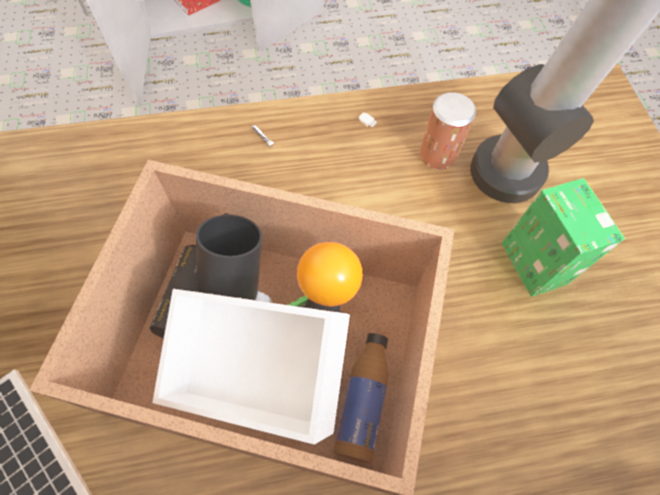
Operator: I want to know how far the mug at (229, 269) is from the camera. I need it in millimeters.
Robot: 572 mm from the camera.
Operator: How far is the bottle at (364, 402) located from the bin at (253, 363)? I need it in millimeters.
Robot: Around 155 mm.
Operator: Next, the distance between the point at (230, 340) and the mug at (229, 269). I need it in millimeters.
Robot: approx 85 mm
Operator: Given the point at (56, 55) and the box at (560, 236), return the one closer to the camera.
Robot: I'd say the box at (560, 236).
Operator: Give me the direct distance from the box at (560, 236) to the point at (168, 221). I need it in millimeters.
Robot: 537 mm
